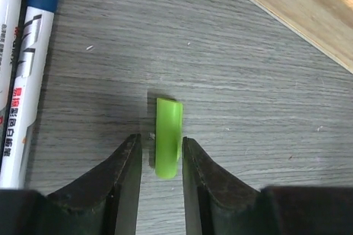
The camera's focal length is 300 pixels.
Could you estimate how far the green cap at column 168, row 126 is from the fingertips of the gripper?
That's about 10 mm.

